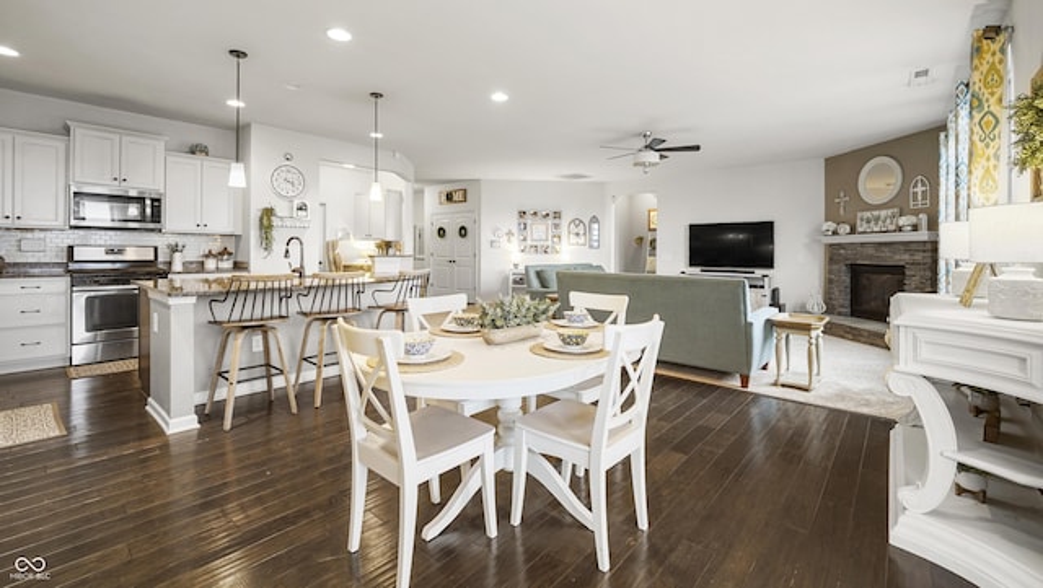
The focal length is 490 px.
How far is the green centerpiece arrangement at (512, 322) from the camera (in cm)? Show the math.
Edge pixels: (478, 324), (555, 308)
Physical span ~ 36.0 cm
Span in pixels = sqrt((555 - 478)**2 + (324 - 308)**2) = 79 px
Distance = focal length * physical span / span in pixels = 490 * 36.0 / 79 = 223.3 cm
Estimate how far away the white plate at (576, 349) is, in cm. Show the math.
Edge pixels: (541, 345), (603, 348)
Physical span ~ 26.4 cm
Span in pixels = sqrt((603 - 541)**2 + (348 - 345)**2) = 62 px
Distance = focal length * physical span / span in pixels = 490 * 26.4 / 62 = 208.6 cm
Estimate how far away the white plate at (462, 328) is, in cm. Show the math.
Edge pixels: (441, 326), (480, 330)
Physical span ~ 19.5 cm
Span in pixels = sqrt((480 - 441)**2 + (330 - 326)**2) = 39 px
Distance = focal length * physical span / span in pixels = 490 * 19.5 / 39 = 245.0 cm
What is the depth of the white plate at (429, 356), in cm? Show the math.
Edge pixels: (398, 362), (452, 351)
Physical span ~ 20.7 cm
Span in pixels = sqrt((452 - 398)**2 + (362 - 351)**2) = 55 px
Distance = focal length * physical span / span in pixels = 490 * 20.7 / 55 = 184.4 cm
